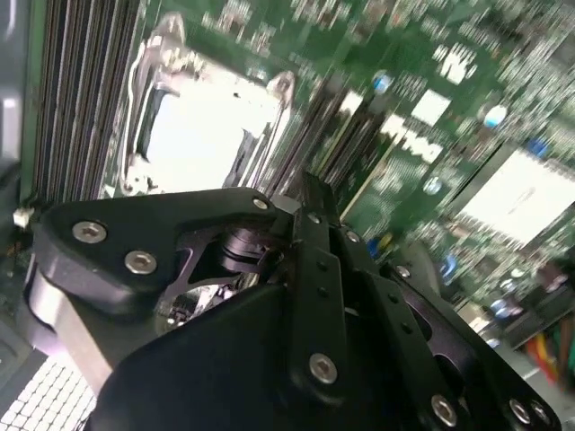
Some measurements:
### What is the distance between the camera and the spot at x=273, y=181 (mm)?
about 193 mm

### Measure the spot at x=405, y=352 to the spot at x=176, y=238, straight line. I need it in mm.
about 57 mm

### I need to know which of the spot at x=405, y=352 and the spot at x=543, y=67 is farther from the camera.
the spot at x=543, y=67

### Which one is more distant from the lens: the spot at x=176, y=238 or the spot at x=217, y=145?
the spot at x=217, y=145

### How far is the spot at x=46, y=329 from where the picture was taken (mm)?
about 73 mm

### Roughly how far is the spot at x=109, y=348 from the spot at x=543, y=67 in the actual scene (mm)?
about 191 mm

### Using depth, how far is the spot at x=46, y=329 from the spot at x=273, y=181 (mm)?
about 134 mm

